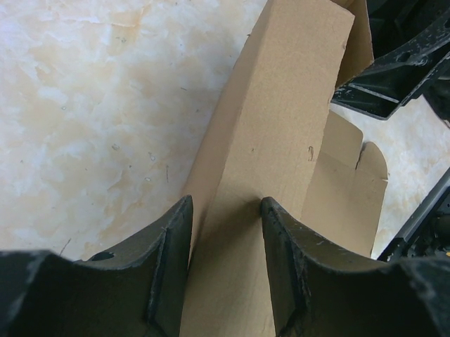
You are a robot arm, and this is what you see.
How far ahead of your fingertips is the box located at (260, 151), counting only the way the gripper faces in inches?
Approximately 1.0 inches.
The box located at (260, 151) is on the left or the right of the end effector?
Hmm, right.
